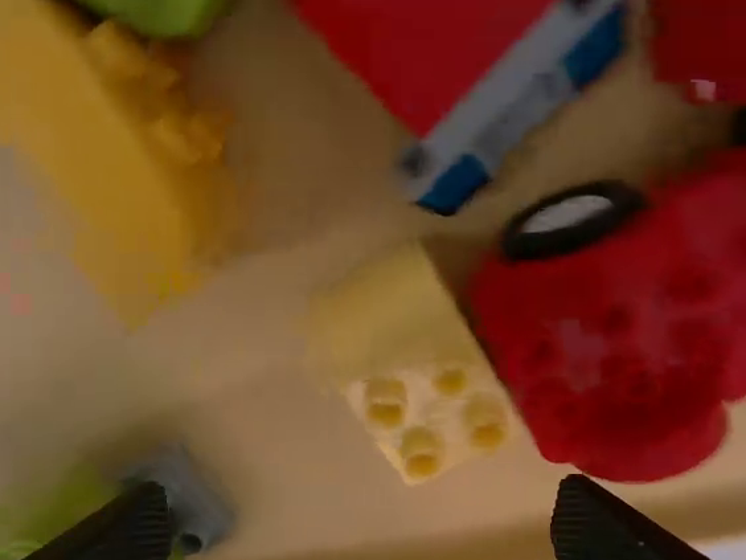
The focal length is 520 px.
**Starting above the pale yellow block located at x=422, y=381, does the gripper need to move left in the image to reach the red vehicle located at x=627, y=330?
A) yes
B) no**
B

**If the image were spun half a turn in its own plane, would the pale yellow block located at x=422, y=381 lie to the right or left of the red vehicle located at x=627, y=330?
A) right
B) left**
A

